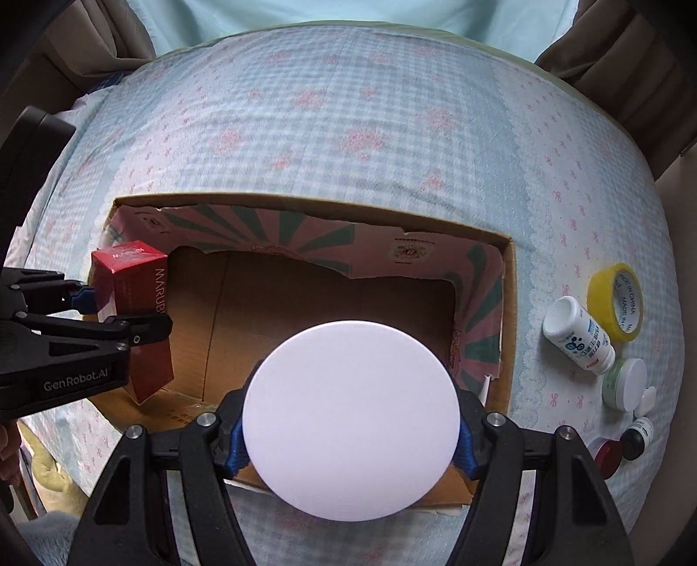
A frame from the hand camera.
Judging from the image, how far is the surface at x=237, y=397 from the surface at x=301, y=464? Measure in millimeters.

Around 36 millimeters, point to point.

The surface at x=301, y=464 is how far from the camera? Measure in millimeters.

Its depth is about 69 millimeters.

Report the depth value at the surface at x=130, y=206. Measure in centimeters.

It's 16.1 centimeters away.

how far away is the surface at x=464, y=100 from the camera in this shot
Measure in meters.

The depth is 0.270 meters.

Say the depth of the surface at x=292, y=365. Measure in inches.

About 3.1 inches from the camera.

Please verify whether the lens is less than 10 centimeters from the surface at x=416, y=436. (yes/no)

Yes

